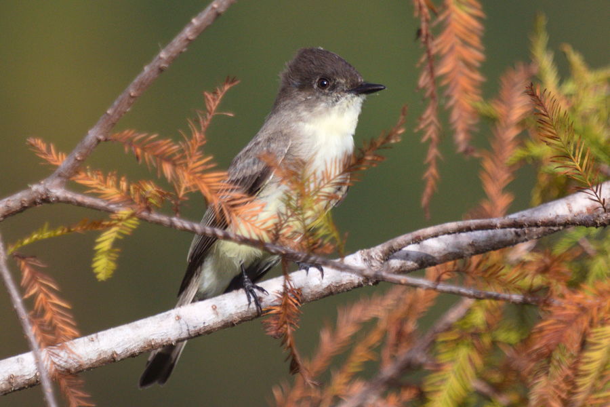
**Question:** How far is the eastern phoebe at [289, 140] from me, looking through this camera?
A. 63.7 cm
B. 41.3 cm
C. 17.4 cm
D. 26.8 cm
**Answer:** B. 41.3 cm

